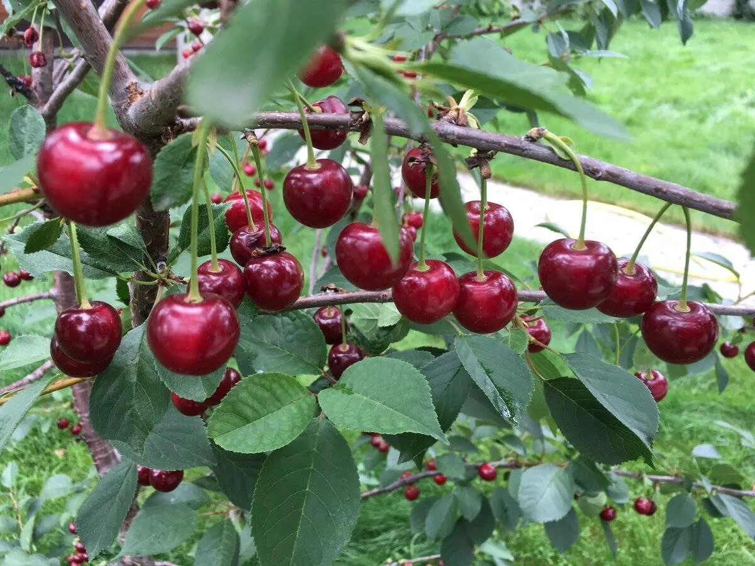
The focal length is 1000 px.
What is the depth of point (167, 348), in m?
0.219
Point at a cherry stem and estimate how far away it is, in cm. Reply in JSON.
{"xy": [643, 238], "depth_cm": 27.5}
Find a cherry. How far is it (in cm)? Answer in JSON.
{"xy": [93, 174], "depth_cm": 18.5}
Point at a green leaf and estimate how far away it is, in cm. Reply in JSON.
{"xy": [382, 399], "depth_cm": 26.0}
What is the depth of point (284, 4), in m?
0.157
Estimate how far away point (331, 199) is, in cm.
25.8
